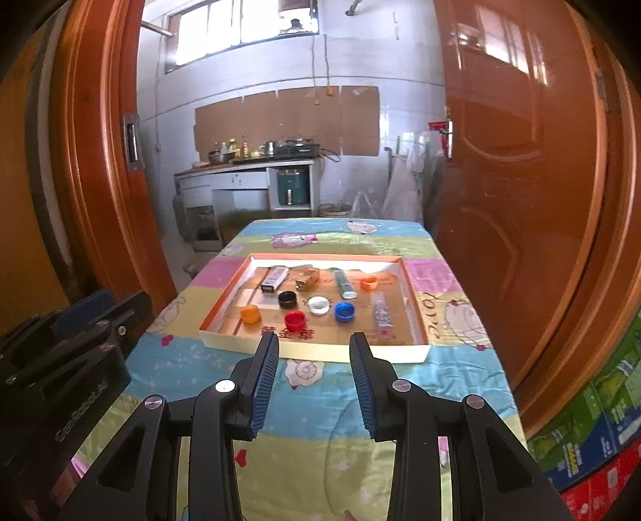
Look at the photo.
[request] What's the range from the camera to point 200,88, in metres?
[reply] 1.772 m
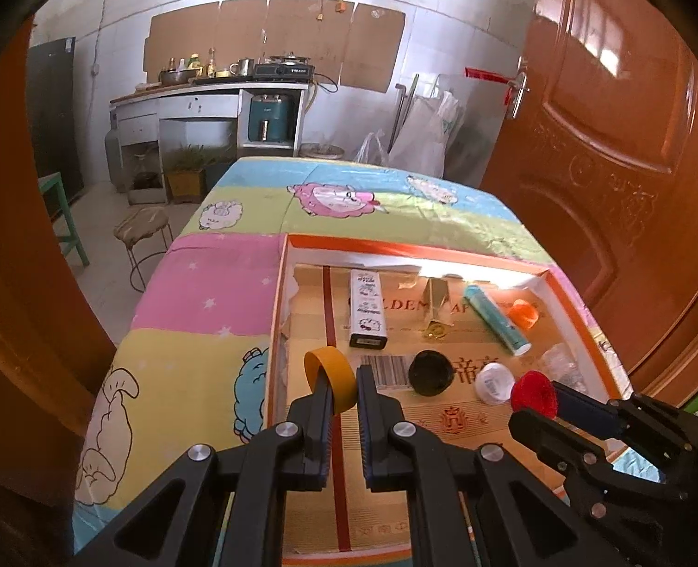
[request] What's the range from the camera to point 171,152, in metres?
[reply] 1.400 m
